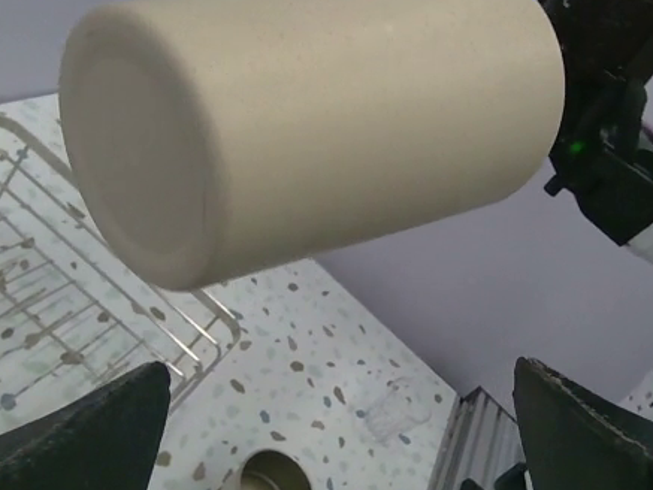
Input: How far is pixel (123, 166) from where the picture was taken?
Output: approx. 12.8 cm
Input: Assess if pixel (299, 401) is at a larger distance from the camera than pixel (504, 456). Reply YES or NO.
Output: NO
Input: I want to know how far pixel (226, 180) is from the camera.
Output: approx. 11.0 cm
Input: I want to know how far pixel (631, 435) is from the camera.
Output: approx. 8.6 cm
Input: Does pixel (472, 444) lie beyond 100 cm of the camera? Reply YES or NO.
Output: NO
